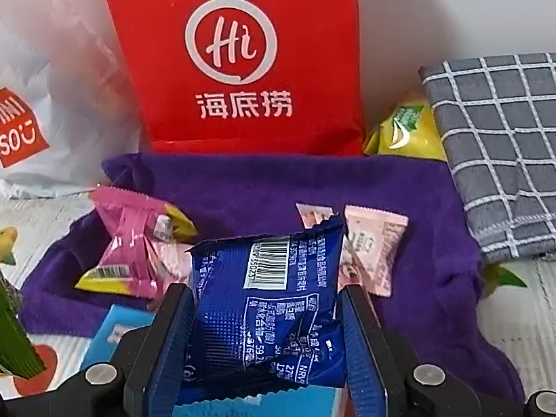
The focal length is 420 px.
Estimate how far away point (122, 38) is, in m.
0.372
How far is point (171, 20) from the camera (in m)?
0.352
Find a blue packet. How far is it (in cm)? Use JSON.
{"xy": [266, 328], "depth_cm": 10.9}
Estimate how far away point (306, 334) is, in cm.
10.9
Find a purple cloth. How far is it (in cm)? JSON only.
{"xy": [228, 194], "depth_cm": 42.7}
